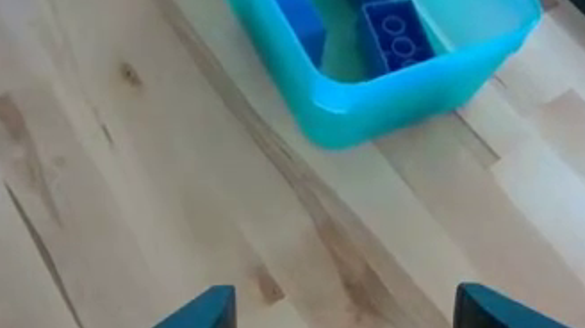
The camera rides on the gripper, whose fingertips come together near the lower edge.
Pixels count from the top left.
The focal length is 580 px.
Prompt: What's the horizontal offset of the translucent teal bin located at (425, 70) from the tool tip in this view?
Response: Right by 4.3 centimeters

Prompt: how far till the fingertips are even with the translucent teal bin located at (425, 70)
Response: ~17.5 centimeters

